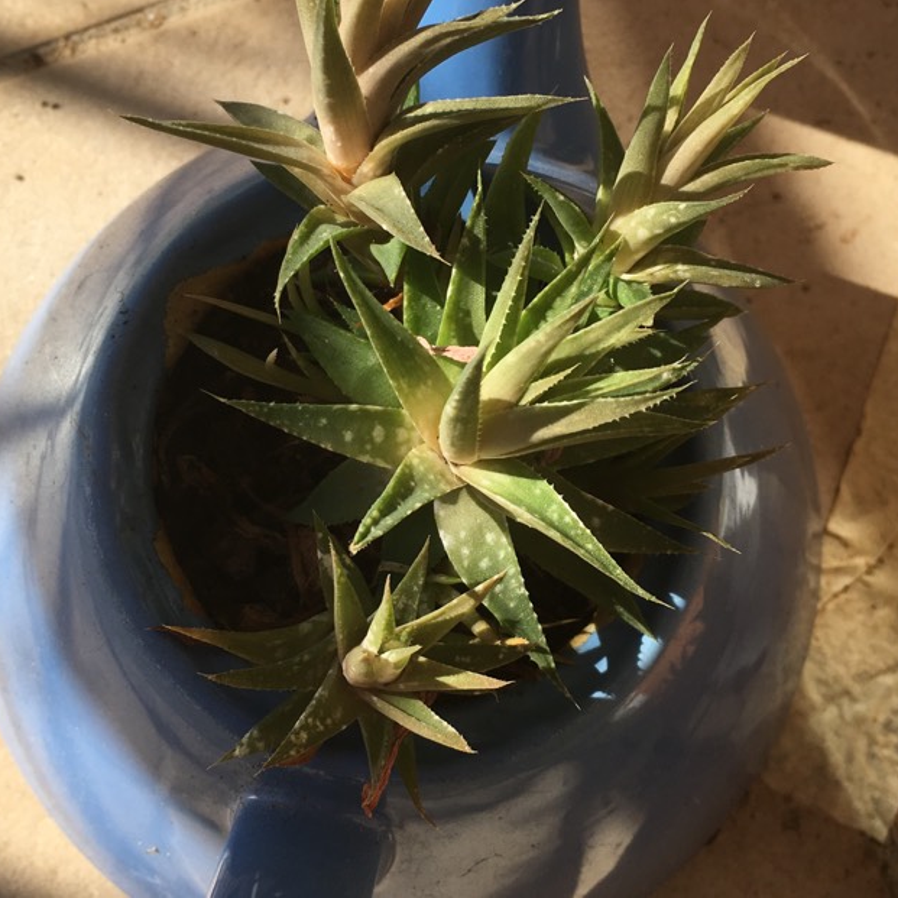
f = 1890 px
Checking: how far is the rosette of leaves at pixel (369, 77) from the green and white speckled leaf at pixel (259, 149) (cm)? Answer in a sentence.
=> It's about 2.3 cm.
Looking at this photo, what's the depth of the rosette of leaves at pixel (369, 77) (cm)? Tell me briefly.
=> Roughly 32.7 cm from the viewpoint.
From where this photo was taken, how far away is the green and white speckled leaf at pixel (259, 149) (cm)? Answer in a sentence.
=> It's 32.8 cm away.
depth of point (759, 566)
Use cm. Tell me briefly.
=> Close to 37.6 cm.
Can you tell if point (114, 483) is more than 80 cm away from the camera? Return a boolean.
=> false
